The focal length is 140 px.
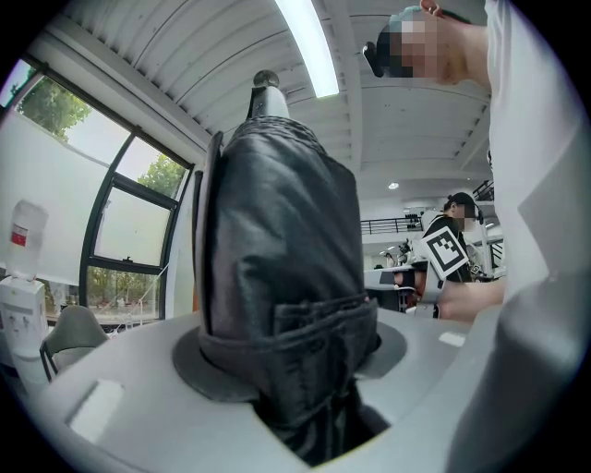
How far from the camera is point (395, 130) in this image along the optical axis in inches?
56.01

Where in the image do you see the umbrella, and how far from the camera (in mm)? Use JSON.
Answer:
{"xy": [278, 269], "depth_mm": 61}

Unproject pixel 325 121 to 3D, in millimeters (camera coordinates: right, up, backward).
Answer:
(396, 1465, -1487)

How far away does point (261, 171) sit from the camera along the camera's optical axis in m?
0.063

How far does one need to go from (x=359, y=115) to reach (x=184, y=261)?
8.126ft

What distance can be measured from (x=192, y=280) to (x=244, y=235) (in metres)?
1.433

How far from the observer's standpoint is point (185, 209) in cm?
147.3

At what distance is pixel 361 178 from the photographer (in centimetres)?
226.2

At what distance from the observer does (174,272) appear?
1.250m

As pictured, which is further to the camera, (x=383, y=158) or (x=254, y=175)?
(x=383, y=158)

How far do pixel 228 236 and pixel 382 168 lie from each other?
279.7cm

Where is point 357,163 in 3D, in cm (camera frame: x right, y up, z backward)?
(100.6, 113.1, -197.7)

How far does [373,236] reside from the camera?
26.429 feet

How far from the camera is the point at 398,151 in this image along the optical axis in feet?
5.761

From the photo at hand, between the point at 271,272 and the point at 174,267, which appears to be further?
the point at 174,267

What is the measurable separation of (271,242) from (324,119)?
207.2 centimetres

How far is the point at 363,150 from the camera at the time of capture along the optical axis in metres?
1.888

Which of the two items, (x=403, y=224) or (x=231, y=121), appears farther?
(x=403, y=224)
